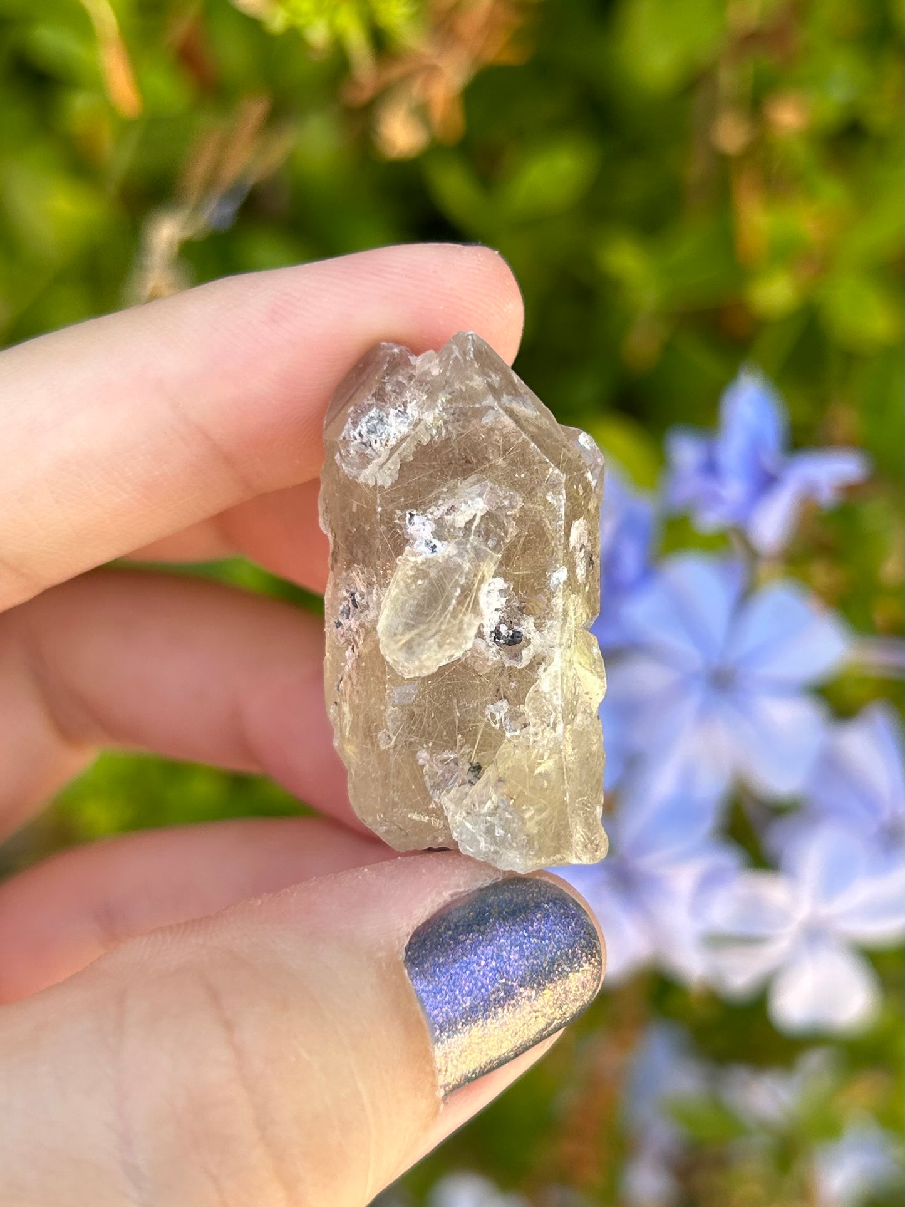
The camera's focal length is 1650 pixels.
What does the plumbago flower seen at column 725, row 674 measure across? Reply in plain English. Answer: For the plumbago flower seen at column 725, row 674, the width is 2.5 cm.
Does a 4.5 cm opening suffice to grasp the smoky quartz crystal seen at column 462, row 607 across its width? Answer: Yes.
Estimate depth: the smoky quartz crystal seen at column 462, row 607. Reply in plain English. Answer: Measured from the camera, the smoky quartz crystal seen at column 462, row 607 is 12.7 cm away.
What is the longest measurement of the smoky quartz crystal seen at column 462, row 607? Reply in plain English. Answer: In the real world, the longest dimension of the smoky quartz crystal seen at column 462, row 607 is about 4.1 cm.
